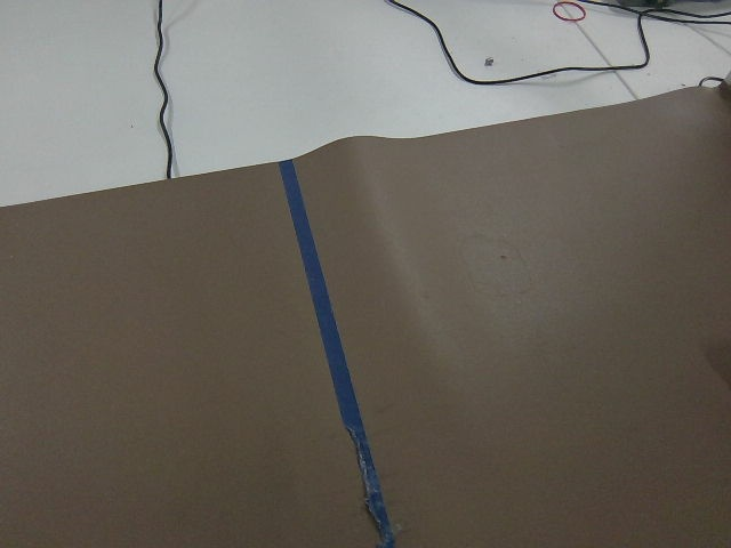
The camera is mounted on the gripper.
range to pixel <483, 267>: 0.340 m
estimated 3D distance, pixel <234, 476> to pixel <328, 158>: 0.223 m
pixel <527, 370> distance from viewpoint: 0.303 m
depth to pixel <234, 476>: 0.268 m
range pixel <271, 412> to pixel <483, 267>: 0.158 m
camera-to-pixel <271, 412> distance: 0.286 m
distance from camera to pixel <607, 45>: 0.647 m
